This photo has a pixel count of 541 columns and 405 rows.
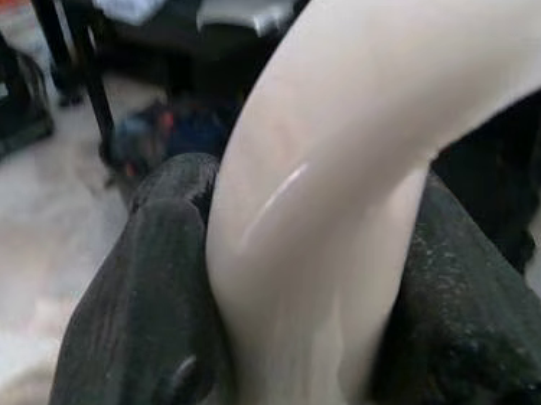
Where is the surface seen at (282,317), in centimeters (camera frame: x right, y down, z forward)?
(0.1, 1.3, 6.5)

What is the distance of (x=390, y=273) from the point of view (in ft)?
0.22

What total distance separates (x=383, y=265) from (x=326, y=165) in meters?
0.02

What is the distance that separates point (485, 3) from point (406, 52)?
0.037ft

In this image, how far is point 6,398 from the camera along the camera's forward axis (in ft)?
3.14

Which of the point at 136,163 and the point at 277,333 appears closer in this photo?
the point at 277,333

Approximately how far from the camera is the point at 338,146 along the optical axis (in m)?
0.09

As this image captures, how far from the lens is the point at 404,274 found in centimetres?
6.8

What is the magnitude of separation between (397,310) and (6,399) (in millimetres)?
1051

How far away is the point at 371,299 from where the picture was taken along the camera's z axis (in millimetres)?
66

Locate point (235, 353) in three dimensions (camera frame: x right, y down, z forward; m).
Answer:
(-0.004, 0.018, 0.070)

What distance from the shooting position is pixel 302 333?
66 millimetres

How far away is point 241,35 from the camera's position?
95.4 cm

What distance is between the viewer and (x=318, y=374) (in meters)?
0.07

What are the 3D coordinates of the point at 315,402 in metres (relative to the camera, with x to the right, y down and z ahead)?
(0.006, 0.025, 0.075)

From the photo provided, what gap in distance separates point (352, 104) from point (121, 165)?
0.97 m

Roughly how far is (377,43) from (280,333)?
0.04 m

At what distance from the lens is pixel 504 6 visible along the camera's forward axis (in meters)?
0.07
